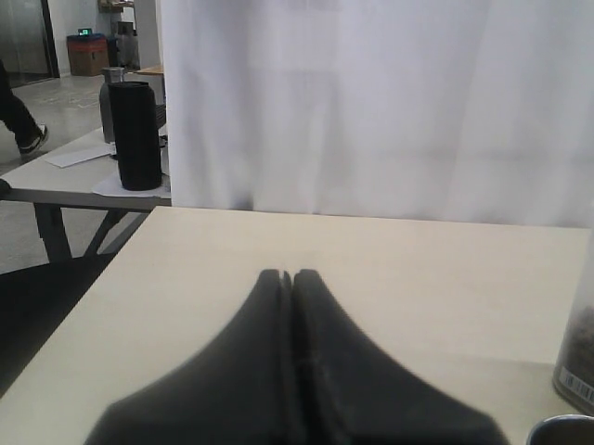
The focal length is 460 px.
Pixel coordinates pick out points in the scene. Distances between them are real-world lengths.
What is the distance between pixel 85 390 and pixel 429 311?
1.073 ft

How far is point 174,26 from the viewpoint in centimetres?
57.4

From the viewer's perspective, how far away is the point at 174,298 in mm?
481

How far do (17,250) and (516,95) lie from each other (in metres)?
2.001

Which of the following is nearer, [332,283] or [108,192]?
[332,283]

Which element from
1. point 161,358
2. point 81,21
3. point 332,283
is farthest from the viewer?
point 81,21

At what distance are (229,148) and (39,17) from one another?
464.2 cm

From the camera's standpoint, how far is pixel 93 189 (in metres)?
0.719

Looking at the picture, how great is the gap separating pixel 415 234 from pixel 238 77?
0.325m

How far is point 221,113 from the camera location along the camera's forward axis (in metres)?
0.626

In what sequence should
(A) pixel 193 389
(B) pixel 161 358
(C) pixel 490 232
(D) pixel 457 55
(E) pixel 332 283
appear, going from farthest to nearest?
(C) pixel 490 232
(D) pixel 457 55
(E) pixel 332 283
(B) pixel 161 358
(A) pixel 193 389

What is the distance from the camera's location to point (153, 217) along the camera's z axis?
2.159ft

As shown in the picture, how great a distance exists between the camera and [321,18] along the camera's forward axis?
1.859ft

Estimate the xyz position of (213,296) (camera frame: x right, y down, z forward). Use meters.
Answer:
(-0.086, 0.100, 0.486)

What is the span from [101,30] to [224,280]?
190.88 inches

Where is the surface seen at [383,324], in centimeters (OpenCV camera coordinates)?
(8.8, 12.2, 45.5)

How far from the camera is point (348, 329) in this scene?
0.087 meters

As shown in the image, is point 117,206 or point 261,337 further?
point 117,206

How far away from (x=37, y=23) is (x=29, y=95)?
0.724 metres

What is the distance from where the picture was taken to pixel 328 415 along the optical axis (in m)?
0.056

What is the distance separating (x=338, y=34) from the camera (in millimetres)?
575

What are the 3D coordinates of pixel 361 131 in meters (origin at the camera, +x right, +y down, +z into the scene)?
(0.092, -0.098, 0.630)

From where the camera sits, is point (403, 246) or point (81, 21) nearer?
point (403, 246)
